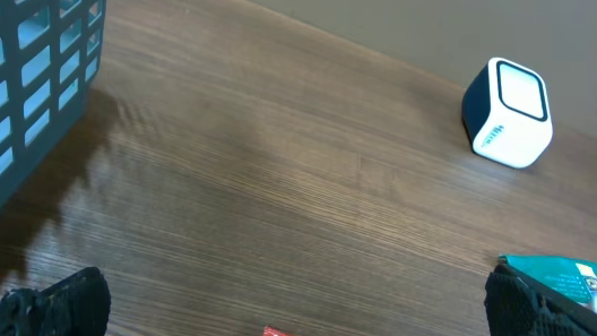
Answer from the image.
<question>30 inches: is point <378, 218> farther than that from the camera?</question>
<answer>no</answer>
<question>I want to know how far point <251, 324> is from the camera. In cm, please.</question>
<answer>The camera is 23.2 centimeters from point <251, 324>.</answer>
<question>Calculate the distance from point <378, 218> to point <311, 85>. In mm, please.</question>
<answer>Around 199 millimeters.</answer>
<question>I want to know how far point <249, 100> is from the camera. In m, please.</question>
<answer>I'd say 0.391 meters.</answer>
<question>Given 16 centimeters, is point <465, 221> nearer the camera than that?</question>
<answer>no</answer>
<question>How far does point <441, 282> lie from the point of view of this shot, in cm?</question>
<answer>It's about 30.5 centimeters away.</answer>
